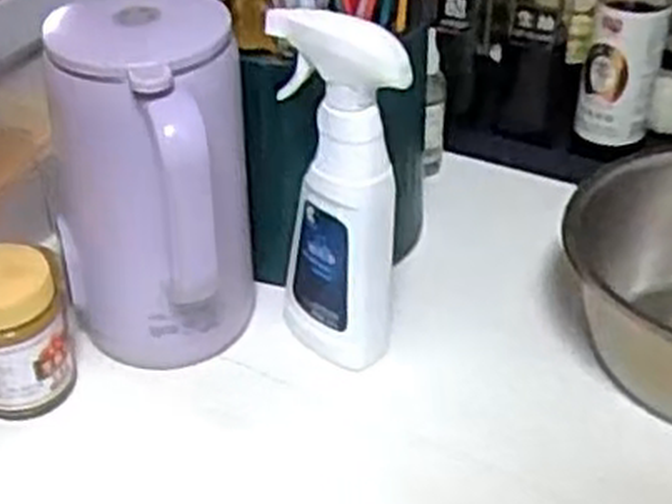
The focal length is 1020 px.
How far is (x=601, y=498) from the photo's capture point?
695mm

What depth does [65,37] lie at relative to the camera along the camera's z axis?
0.653m

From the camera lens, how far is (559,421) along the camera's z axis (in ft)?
2.431

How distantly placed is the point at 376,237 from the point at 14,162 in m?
0.308

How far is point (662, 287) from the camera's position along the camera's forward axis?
2.829 ft

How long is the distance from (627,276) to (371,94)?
0.314 meters

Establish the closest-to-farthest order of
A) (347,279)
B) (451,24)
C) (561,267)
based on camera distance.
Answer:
(347,279), (561,267), (451,24)

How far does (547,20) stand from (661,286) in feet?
0.834

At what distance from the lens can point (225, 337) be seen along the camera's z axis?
78.1cm

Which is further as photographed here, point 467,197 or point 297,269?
point 467,197

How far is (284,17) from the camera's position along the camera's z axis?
0.653 metres

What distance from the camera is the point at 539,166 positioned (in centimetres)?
100.8

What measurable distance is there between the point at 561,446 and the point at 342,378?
0.165 m

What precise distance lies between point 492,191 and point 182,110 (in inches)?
17.91

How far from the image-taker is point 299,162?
792 mm

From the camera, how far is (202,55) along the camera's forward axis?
0.649 m

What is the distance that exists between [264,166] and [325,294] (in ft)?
0.384

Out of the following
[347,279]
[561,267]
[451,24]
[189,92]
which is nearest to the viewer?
[189,92]

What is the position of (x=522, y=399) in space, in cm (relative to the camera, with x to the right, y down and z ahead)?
(13.4, 10.7, 76.0)

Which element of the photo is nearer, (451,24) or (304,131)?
(304,131)

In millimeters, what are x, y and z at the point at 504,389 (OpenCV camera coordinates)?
(122, 101, 768)

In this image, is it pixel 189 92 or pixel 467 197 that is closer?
pixel 189 92

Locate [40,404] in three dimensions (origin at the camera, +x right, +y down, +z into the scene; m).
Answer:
(-0.217, 0.113, 0.736)
